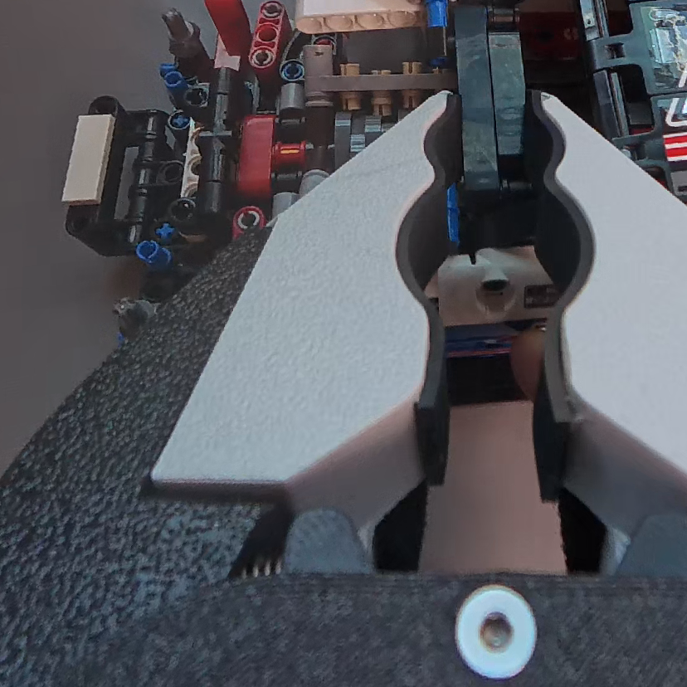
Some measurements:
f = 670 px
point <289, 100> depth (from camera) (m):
0.173
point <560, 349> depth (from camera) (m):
0.076
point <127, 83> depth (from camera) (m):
0.214
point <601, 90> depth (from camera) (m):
0.122
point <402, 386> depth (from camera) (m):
0.076
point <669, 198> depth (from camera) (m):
0.090
